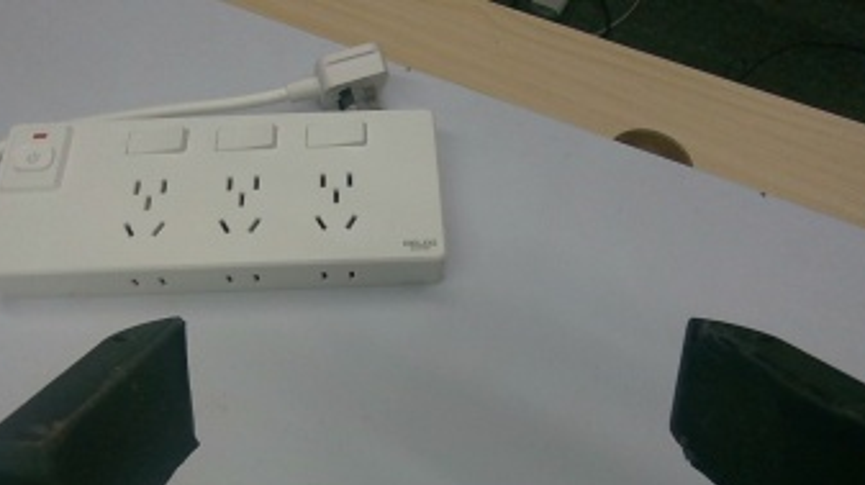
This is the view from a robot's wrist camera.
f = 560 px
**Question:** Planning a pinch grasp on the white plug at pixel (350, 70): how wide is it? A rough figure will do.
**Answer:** around 0.04 m

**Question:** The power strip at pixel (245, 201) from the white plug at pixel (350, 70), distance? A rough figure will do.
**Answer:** around 0.09 m

